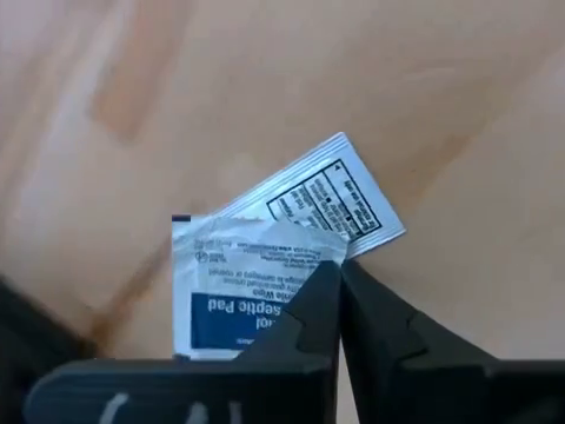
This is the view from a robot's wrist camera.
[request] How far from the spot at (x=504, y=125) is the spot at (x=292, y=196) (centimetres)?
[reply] Roughly 5.4 centimetres
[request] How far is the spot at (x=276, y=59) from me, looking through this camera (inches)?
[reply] Roughly 3.6 inches
